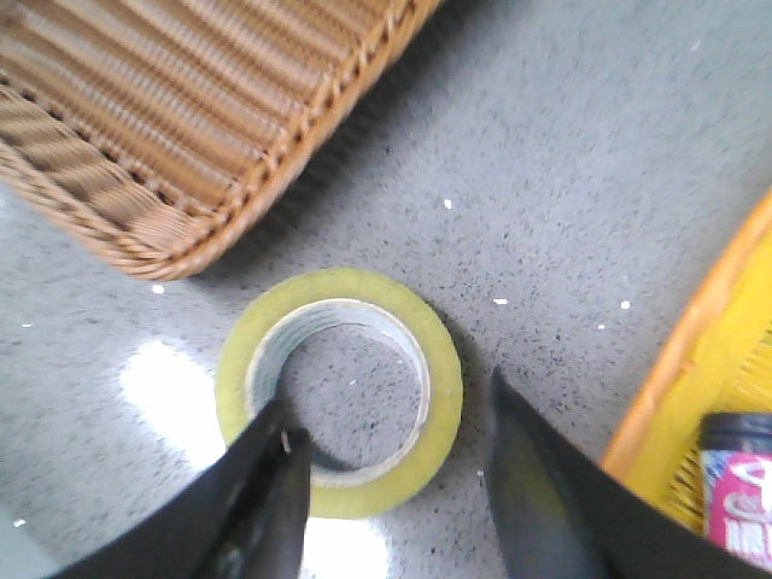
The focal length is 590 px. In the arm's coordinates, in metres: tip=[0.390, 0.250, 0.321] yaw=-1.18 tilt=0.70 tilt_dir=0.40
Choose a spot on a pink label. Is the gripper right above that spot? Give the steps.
Pink label: at (738, 477)
Spot straight below the gripper: (401, 466)
Error right in the picture ~ 0.138 m
Error up in the picture ~ -0.005 m
Picture right, in the arm's axes = (cos(yaw), sin(yaw)) = (cos(-1.18), sin(-1.18)) = (0.381, -0.925)
Picture up, in the arm's axes = (-sin(yaw), cos(yaw)) = (0.925, 0.381)
Move = error right * picture right + error up * picture up = 0.138 * (0.381, -0.925) + (-0.005) * (0.925, 0.381) = (0.048, -0.130) m
Target = tip + move = (0.390, 0.250) + (0.048, -0.130) = (0.438, 0.120) m
Distance to move = sqrt(0.048**2 + (-0.130)**2) = 0.139 m
Lined up (within 0.02 m)? 0.139 >= 0.02, so no
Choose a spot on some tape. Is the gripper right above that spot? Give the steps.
Tape: at (315, 302)
Spot straight below the gripper: (401, 466)
Error right in the picture ~ -0.037 m
Error up in the picture ~ 0.073 m
Picture right, in the arm's axes = (cos(yaw), sin(yaw)) = (cos(-1.18), sin(-1.18)) = (0.381, -0.925)
Picture up, in the arm's axes = (-sin(yaw), cos(yaw)) = (0.925, 0.381)
Move = error right * picture right + error up * picture up = -0.037 * (0.381, -0.925) + 0.073 * (0.925, 0.381) = (0.053, 0.062) m
Target = tip + move = (0.390, 0.250) + (0.053, 0.062) = (0.443, 0.312) m
Distance to move = sqrt(0.053**2 + 0.062**2) = 0.082 m
Lined up (within 0.02 m)? 0.082 >= 0.02, so no
